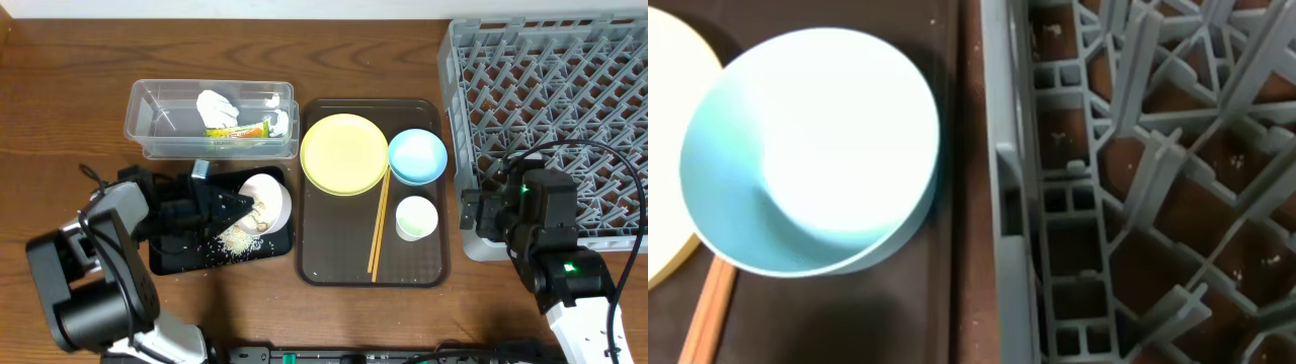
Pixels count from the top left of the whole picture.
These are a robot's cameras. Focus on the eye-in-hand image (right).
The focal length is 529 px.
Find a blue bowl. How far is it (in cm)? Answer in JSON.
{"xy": [816, 150], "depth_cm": 27.9}
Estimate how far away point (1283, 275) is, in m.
0.245
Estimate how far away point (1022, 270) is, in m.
0.159
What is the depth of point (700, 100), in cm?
23.6
